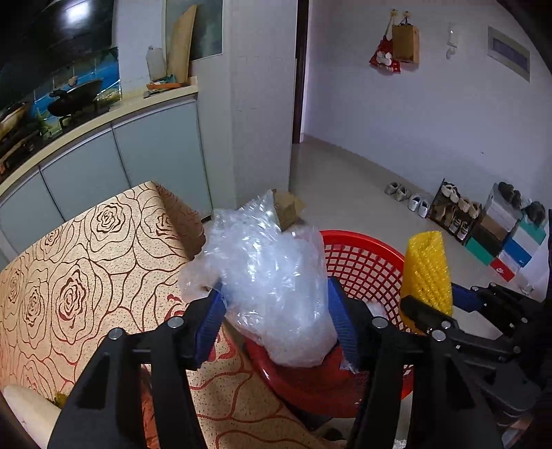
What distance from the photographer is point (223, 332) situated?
159 millimetres

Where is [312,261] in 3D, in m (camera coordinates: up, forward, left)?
(-0.020, 0.127, -0.022)

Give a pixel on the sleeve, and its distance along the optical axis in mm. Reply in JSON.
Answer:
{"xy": [428, 269], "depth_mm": 121}

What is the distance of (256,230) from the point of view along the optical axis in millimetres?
138

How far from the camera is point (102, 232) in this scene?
0.764ft

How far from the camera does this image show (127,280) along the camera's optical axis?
184 mm

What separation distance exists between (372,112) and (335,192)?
0.837 m

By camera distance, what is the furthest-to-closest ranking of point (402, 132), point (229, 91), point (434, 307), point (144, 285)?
point (402, 132), point (229, 91), point (144, 285), point (434, 307)

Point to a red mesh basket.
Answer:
[366, 263]

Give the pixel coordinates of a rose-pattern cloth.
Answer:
(86, 259)

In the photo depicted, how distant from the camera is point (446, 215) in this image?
1.204 m

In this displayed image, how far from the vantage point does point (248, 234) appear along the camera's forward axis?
0.136 metres

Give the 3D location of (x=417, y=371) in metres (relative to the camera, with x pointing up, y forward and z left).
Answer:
(-0.054, 0.054, -0.054)

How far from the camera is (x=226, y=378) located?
0.426ft

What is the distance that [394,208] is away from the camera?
1.407m

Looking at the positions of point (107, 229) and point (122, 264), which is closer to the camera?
point (122, 264)

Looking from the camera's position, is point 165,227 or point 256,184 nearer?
point 165,227

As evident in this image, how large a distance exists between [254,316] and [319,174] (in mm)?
1701

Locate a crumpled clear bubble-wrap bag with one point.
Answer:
(273, 276)

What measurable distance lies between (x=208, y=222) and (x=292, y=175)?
78.2cm

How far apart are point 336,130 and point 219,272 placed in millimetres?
2119
